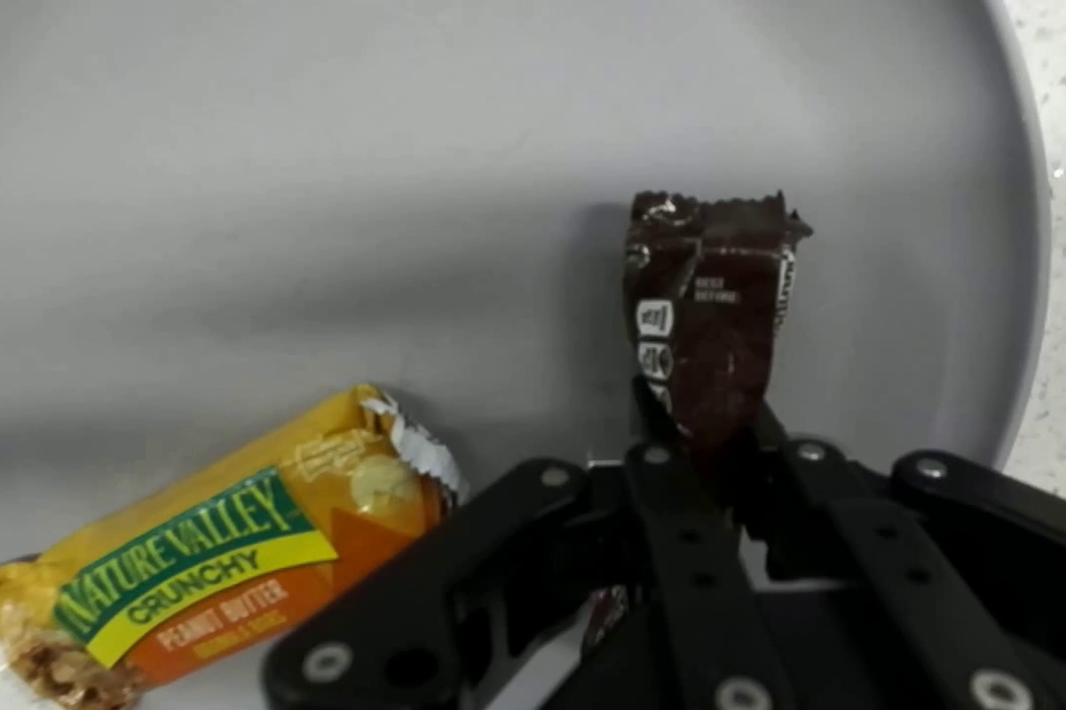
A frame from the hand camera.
The true width of the dark brown wrapped bar at (715, 266) is 2.8 centimeters.
Of the dark brown wrapped bar at (715, 266) and the grey plate at (222, 198), the shallower in depth is the dark brown wrapped bar.
The true length of the dark brown wrapped bar at (715, 266), not its pixel size, is 4.7 centimeters.
From the viewpoint of this photo, the yellow Nature Valley packet at (212, 552) is 15.4 centimeters away.
